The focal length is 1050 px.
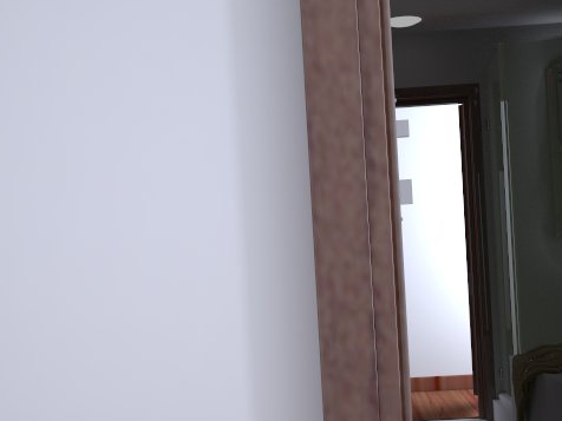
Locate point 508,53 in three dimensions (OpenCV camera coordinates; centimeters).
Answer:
(80, -55, 373)

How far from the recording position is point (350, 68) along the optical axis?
1070mm

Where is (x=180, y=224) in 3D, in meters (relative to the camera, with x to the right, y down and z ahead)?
(-0.11, 0.02, 1.13)

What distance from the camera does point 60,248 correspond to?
44.6 inches

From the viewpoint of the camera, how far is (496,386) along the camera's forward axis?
12.0 feet

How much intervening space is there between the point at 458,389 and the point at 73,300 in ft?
9.00

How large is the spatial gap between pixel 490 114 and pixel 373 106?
2.74 metres

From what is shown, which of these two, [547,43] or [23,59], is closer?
[23,59]

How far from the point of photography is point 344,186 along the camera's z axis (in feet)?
3.49

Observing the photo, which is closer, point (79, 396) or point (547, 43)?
point (79, 396)

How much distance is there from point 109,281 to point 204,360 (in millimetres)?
134

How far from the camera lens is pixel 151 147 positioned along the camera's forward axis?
1.13 m

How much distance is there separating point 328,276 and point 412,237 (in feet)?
8.83

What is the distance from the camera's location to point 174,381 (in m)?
1.12

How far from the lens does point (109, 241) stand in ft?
3.71

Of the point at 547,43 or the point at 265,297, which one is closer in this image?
the point at 265,297

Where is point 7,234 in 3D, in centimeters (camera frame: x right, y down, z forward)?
(-30, 3, 114)

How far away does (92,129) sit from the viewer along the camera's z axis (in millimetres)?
1138

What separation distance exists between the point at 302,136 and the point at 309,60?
0.29ft

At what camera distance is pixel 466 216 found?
371cm

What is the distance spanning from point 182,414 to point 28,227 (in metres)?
0.26
